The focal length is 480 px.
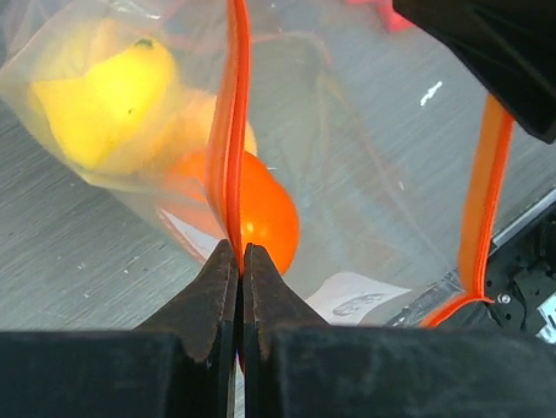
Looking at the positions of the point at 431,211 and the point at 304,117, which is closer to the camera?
the point at 304,117

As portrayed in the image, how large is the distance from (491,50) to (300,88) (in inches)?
9.81

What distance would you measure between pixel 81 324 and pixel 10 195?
11.0cm

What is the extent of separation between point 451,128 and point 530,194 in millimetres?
112

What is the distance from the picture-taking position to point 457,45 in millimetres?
181

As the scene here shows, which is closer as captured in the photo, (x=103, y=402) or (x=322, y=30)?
(x=103, y=402)

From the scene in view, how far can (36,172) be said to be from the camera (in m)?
0.34

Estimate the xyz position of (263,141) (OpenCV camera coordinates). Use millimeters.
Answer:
(-12, -56, 401)

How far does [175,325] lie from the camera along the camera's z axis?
0.268 feet

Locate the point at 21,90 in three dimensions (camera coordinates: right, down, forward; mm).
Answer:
(-180, -84, 322)

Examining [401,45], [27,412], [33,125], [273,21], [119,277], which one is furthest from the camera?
[401,45]

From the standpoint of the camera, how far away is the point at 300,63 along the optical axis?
0.41 metres

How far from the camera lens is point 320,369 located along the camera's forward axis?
0.03 meters

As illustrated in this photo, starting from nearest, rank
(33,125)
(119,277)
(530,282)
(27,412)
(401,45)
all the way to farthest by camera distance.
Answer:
(27,412) → (33,125) → (119,277) → (401,45) → (530,282)

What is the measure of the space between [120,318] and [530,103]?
1.032ft

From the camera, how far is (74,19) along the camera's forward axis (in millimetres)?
340

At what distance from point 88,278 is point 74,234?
1.40 inches

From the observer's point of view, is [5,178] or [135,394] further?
[5,178]

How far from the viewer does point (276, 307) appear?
9.2 cm

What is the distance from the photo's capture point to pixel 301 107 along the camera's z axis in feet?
1.35

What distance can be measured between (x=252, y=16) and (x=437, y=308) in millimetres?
311

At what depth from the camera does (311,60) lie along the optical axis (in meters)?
0.41

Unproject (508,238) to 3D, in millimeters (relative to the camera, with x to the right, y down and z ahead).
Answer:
(223, 28, 480)
